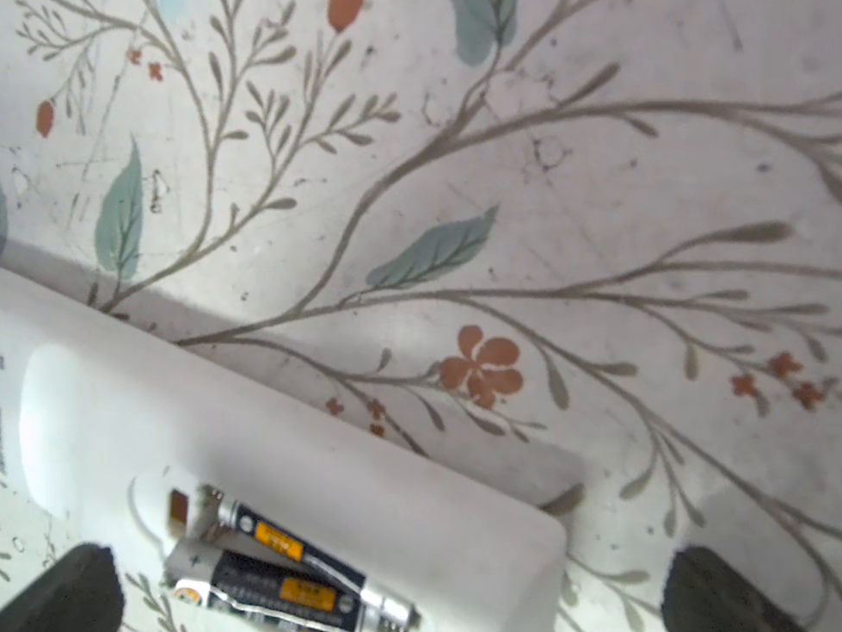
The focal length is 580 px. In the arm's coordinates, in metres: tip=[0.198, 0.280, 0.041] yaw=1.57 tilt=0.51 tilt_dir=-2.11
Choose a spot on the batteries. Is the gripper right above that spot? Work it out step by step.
Batteries: pixel (289, 576)
Spot straight below the gripper: (395, 571)
Error right in the picture: about -0.023 m
Error up in the picture: about -0.009 m
Picture right, in the arm's axes = (cos(yaw), sin(yaw)) = (cos(1.57), sin(1.57)) = (0.001, 1.000)
Picture up, in the arm's axes = (-sin(yaw), cos(yaw)) = (-1.000, 0.001)
Move = error right * picture right + error up * picture up = -0.023 * (0.001, 1.000) + (-0.009) * (-1.000, 0.001) = (0.009, -0.023) m
Target = tip + move = (0.198, 0.280) + (0.009, -0.023) = (0.207, 0.257) m
Length of the move = sqrt(0.009^2 + (-0.023)^2) = 0.025 m
Lined up (within 0.02 m)? 0.025 >= 0.02, so no
